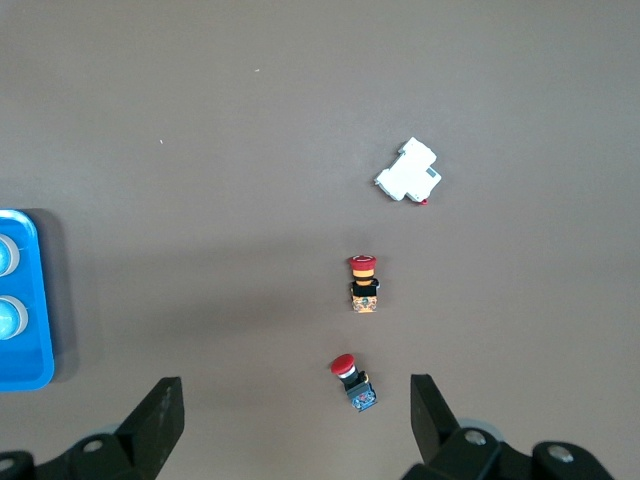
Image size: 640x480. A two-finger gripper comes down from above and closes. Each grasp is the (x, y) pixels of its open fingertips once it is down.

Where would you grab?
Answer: [[338, 388], [371, 368]]

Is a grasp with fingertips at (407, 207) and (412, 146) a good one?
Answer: No

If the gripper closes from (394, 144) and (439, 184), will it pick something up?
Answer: Yes

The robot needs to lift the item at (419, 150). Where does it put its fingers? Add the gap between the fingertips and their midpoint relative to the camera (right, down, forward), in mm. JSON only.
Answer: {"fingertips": [[387, 157], [432, 197]], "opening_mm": 85, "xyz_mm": [122, -90, 539]}

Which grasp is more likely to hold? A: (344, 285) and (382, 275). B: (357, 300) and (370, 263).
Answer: A

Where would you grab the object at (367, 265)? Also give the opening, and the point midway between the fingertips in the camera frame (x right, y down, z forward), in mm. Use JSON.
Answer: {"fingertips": [[344, 283], [384, 281]], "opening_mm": 58, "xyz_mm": [60, 59, 559]}

